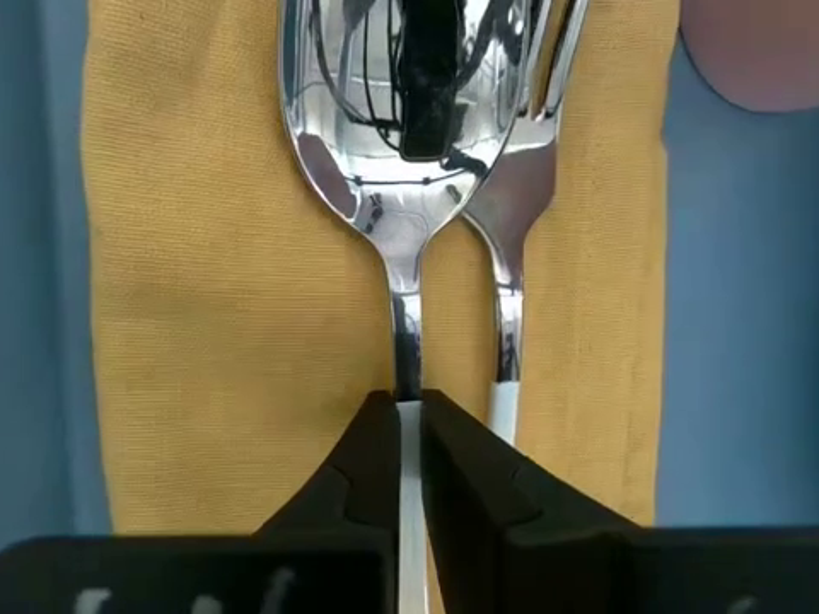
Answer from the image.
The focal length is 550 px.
(1) Look at the fork seen at (x=524, y=203): is the spoon seen at (x=386, y=103) to its left or its right in the photo?
Solution: left
(2) To back the gripper away from the yellow folded napkin seen at (x=209, y=341) along the image's horizontal axis, should it move left or right?
Solution: right
(3) Tell me if the yellow folded napkin seen at (x=209, y=341) is up or down from the spoon seen at (x=386, y=103) in this photo.
Solution: down
(4) To put the fork seen at (x=524, y=203) at the yellow folded napkin seen at (x=209, y=341), which way in the frame must it move? Answer with up or down.
Solution: down
